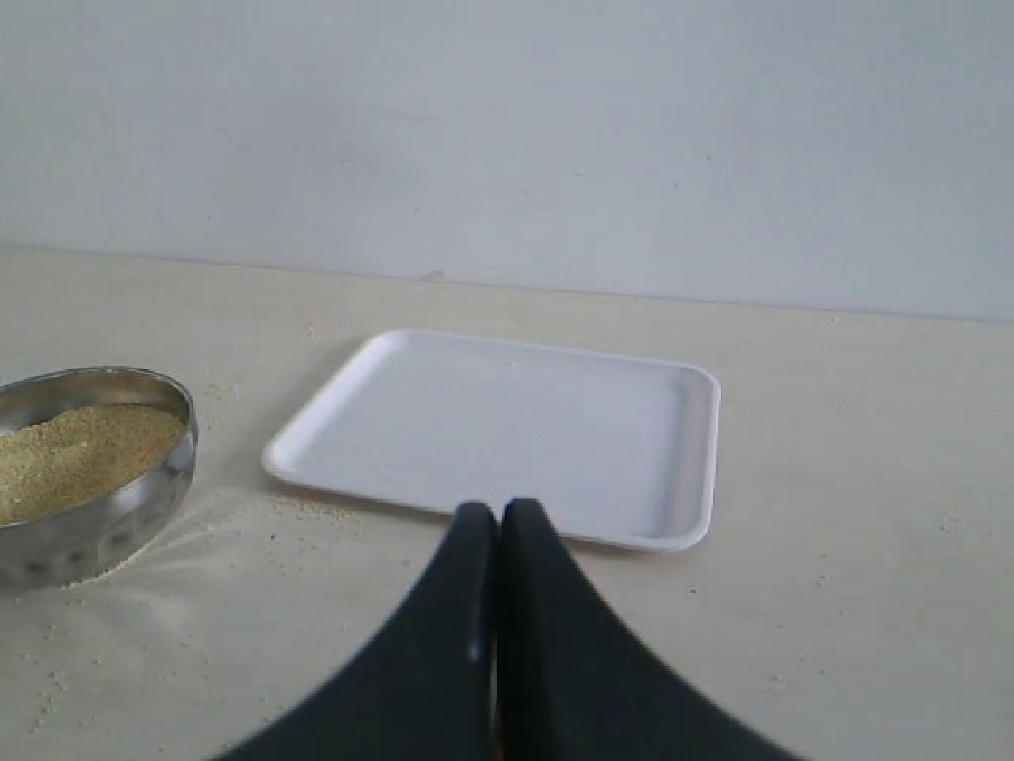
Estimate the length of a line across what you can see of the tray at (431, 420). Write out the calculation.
Physical span ≈ 26.5 cm
Edge pixels: (303, 408), (714, 463)
Span in pixels = √((714 − 303)² + (463 − 408)²) = 415 px
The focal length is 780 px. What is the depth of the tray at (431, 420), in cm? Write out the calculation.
Depth = focal length × physical span ÷ span in pixels = 780 × 26.5 ÷ 415 = 49.8 cm
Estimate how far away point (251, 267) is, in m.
0.77
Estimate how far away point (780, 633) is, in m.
0.36
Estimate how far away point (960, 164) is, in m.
0.58
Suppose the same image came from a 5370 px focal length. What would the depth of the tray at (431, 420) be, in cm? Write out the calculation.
Depth = focal length × physical span ÷ span in pixels = 5370 × 26.5 ÷ 415 = 342.9 cm
